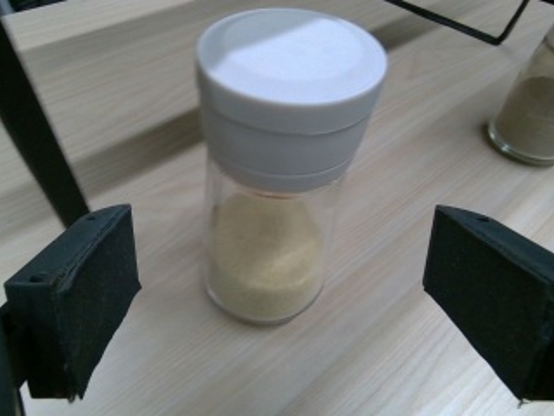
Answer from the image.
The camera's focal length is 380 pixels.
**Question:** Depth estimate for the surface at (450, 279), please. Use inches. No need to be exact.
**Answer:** 4

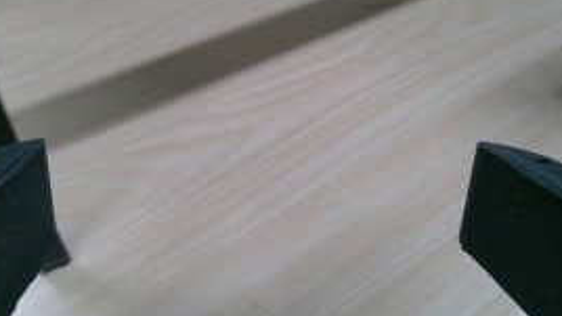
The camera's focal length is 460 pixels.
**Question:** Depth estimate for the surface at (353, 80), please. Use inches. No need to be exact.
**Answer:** 11

